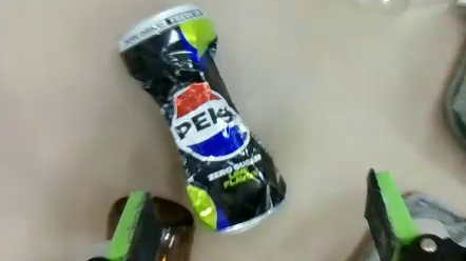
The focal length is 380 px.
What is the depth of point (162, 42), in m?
0.20
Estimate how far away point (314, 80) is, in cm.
26.4
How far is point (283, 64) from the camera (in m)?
0.26
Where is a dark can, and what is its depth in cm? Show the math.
Position in the image: (236, 185)
Edge pixels: (155, 16), (254, 224)
Size in the image = sqrt((254 - 155)^2 + (224 - 16)^2) = 230 px
Physical size ≈ 12.8 cm
Distance = focal length * physical size / size in the image = 380 * 12.8 / 230 = 21.1 cm
